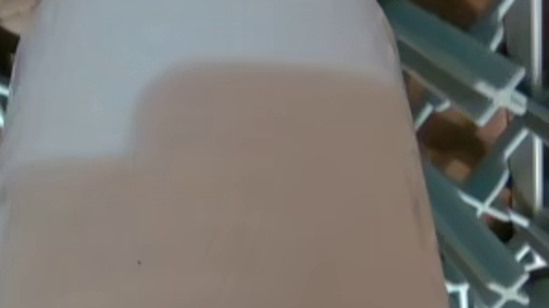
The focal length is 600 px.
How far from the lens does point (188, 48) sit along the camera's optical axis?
0.073m

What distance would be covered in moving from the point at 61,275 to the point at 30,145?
0.062ft

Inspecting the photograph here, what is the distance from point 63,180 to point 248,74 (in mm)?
25

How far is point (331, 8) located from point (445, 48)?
6.4 centimetres

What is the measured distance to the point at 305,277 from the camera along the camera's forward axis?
0.064 meters

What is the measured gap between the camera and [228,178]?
0.215ft

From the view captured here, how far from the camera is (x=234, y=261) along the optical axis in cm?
6.2

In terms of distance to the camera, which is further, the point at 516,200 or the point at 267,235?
the point at 516,200

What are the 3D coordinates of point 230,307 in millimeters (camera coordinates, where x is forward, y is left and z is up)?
(60, 5, -16)

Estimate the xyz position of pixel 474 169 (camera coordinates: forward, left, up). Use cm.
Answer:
(23.3, -7.3, -0.6)

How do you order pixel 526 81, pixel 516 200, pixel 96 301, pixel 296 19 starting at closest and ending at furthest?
pixel 96 301 → pixel 296 19 → pixel 526 81 → pixel 516 200

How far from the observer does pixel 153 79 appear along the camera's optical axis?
0.231 feet

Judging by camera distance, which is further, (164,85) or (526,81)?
(526,81)

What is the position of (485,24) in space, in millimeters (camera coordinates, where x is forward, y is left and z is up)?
(203, -66, 41)

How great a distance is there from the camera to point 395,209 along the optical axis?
0.247 feet

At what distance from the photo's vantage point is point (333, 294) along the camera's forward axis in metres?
0.064

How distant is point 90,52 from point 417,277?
0.049m

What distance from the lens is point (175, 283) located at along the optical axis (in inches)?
2.36

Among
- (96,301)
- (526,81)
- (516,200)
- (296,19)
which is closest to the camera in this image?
(96,301)

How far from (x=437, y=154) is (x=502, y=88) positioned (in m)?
0.119

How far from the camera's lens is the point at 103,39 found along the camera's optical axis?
75 mm
